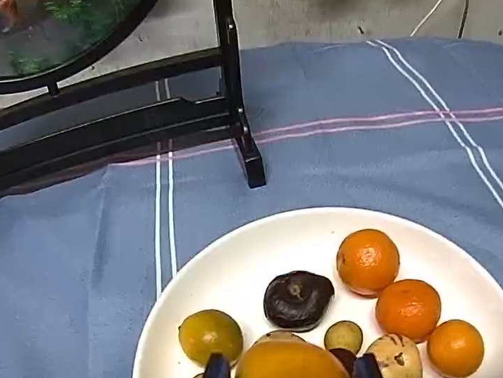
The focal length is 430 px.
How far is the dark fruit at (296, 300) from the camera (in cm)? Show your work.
Physical size ≈ 4.2 cm
Endpoints: (266, 290), (325, 310)
Apparent size = √((325 - 266)² + (310 - 290)²) = 62 px
Depth = focal length × physical size / apparent size = 430 × 4.2 / 62 = 29.1 cm
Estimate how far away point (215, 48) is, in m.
0.370
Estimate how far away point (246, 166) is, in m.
0.394
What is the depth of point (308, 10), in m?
0.953
